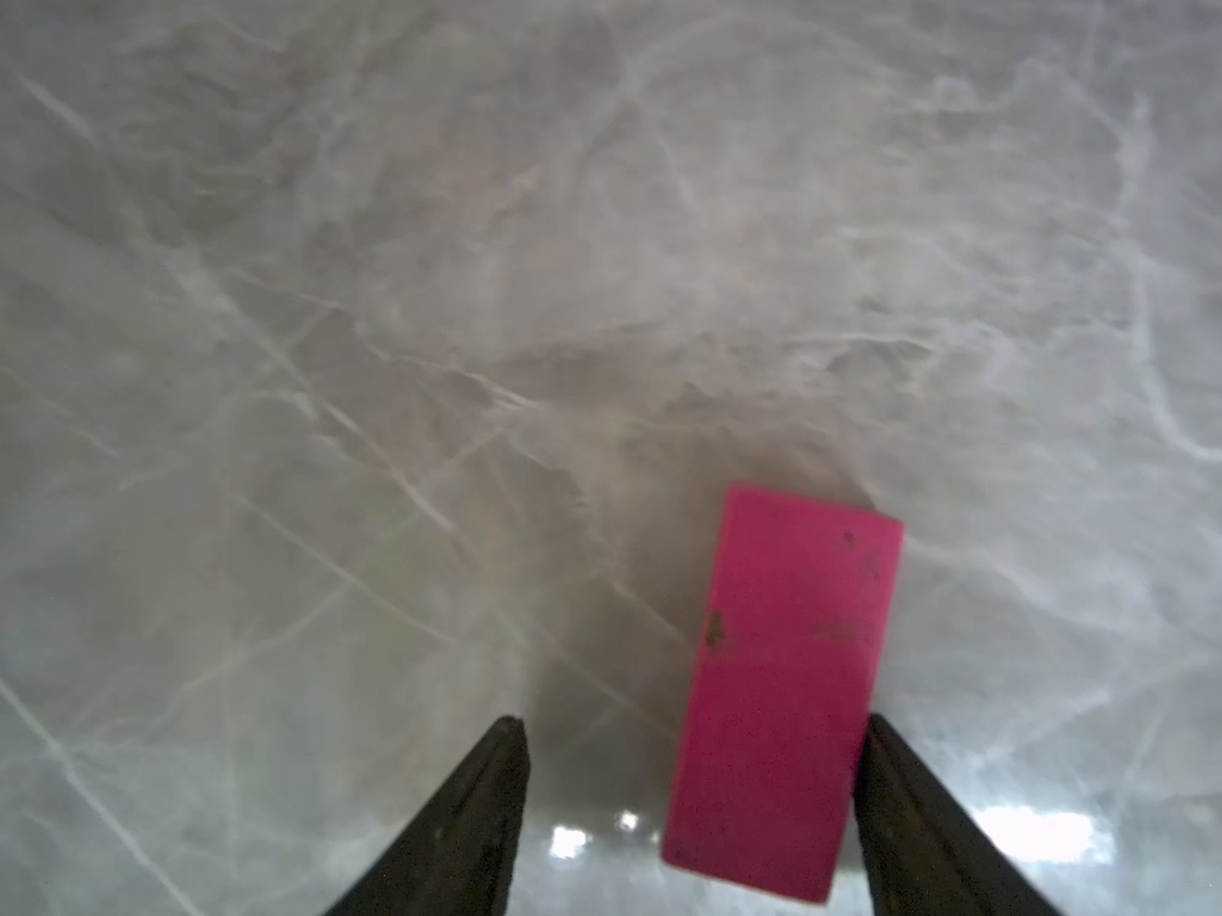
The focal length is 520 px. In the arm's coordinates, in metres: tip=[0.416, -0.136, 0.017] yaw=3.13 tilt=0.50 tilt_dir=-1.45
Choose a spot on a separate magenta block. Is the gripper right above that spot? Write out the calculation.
Separate magenta block: pixel (785, 688)
Going straight down, the gripper lands at: (685, 749)
Offset right in the picture ≈ 0.018 m
Offset up in the picture ≈ 0.015 m
Picture right, in the arm's axes = (cos(yaw), sin(yaw)) = (cos(3.13), sin(3.13)) = (-1.000, 0.012)
Picture up, in the arm's axes = (-sin(yaw), cos(yaw)) = (-0.012, -1.000)
Move = offset right · picture right + offset up · picture up = 0.018 · (-1.000, 0.012) + 0.015 · (-0.012, -1.000) = (-0.018, -0.015) m
New position = tip + move = (0.416, -0.136) + (-0.018, -0.015) = (0.398, -0.151) m
Length of the move = √((-0.018)² + (-0.015)²) = 0.023 m
Lined up (within 0.02 m)? 0.023 ≥ 0.02, so no
